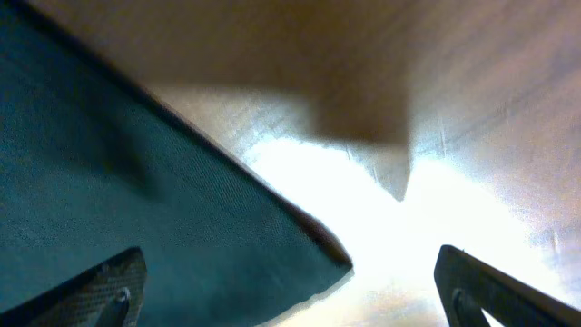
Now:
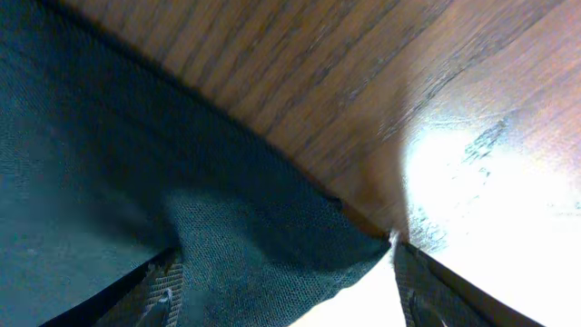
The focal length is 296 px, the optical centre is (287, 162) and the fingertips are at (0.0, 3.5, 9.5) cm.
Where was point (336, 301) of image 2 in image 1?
[315, 311]
